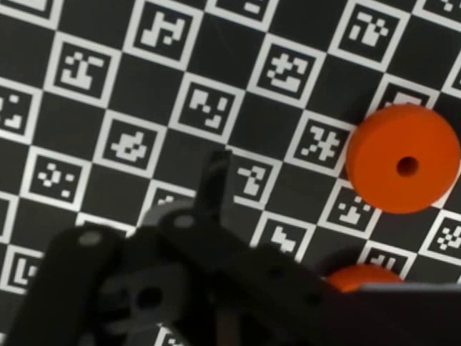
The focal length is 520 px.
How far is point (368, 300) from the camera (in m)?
0.088
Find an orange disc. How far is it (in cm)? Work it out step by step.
Pixel: (403, 148)
Edge pixels: (363, 198), (443, 118)
Size in the image = sqrt((443 - 363)^2 + (198 - 118)^2) = 113 px
Physical size ≈ 3.6 cm
Depth = focal length * physical size / size in the image = 520 * 3.6 / 113 = 16.6 cm
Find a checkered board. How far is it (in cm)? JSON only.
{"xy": [117, 5], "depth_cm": 15.6}
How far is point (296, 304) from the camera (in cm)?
8.3
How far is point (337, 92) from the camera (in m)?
0.169
